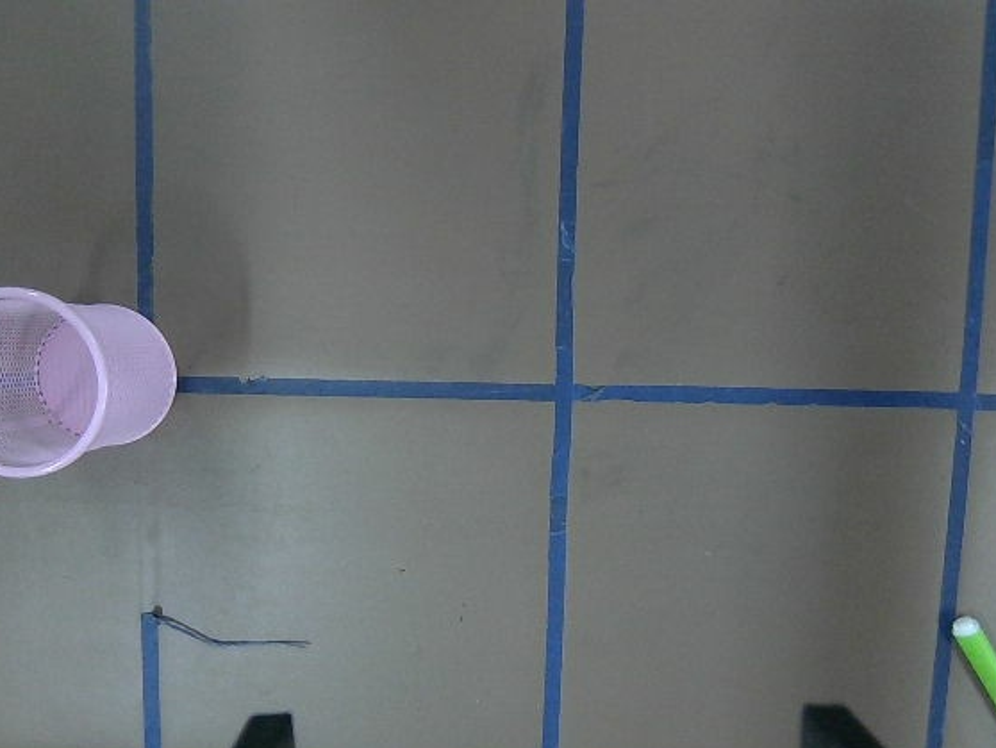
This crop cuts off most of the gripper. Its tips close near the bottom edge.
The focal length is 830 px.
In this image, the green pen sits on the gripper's right.
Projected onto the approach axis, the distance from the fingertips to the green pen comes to 12.8 inches.
